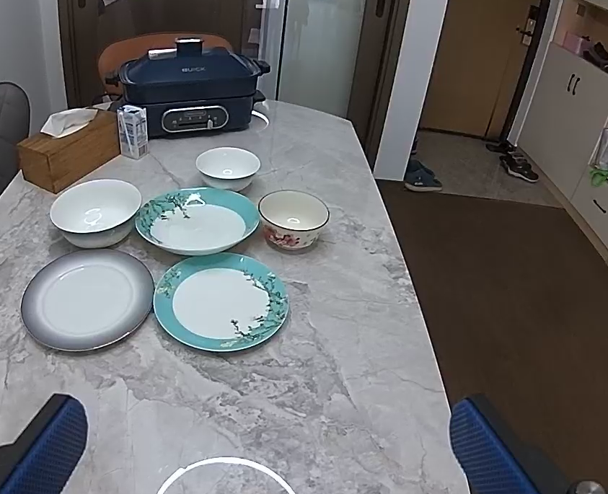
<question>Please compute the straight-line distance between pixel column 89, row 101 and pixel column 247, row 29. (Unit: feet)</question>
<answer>approx. 2.8 feet</answer>
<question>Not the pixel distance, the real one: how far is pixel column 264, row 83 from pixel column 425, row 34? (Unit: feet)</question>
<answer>approx. 2.8 feet</answer>
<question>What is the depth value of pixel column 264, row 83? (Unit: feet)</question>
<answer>approx. 7.2 feet</answer>
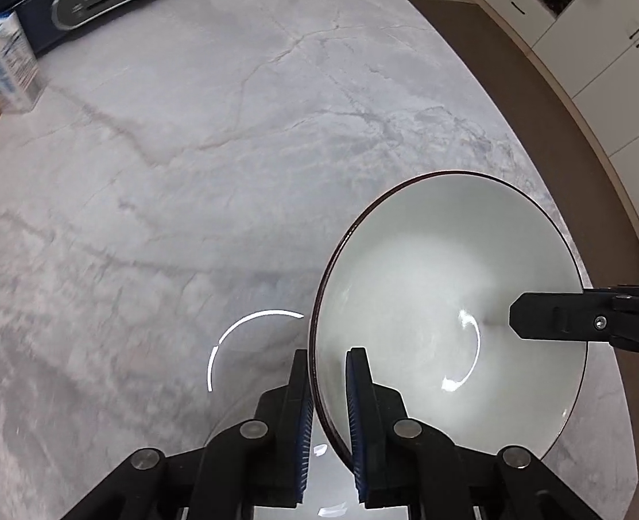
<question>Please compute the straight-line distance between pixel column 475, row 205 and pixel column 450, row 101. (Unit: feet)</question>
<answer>approx. 1.1 feet</answer>
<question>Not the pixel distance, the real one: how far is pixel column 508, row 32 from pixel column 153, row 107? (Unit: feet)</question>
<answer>approx. 9.4 feet</answer>
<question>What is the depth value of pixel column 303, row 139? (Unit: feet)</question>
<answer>approx. 1.1 feet</answer>
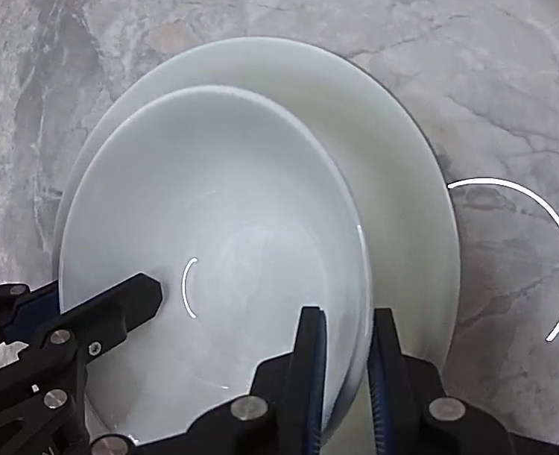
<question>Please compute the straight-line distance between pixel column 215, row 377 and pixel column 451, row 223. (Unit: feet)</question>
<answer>approx. 0.3 feet</answer>
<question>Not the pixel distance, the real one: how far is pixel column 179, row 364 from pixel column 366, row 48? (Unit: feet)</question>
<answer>approx. 0.5 feet</answer>
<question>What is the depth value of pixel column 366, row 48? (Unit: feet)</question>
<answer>approx. 0.6 feet</answer>
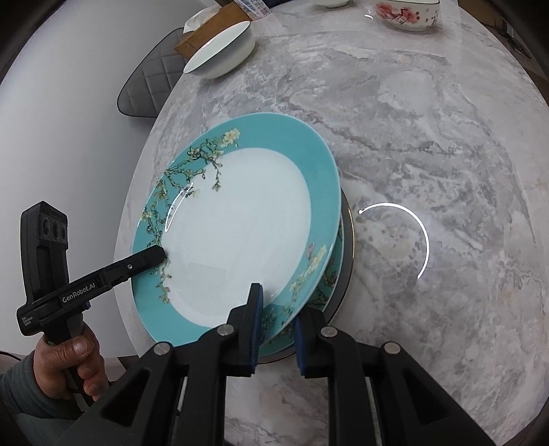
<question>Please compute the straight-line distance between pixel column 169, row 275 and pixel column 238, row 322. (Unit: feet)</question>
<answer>approx. 0.5 feet</answer>
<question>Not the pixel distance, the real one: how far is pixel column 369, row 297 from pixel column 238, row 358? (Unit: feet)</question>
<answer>approx. 0.3 feet</answer>
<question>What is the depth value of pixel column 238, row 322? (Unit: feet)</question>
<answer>approx. 0.3 feet</answer>
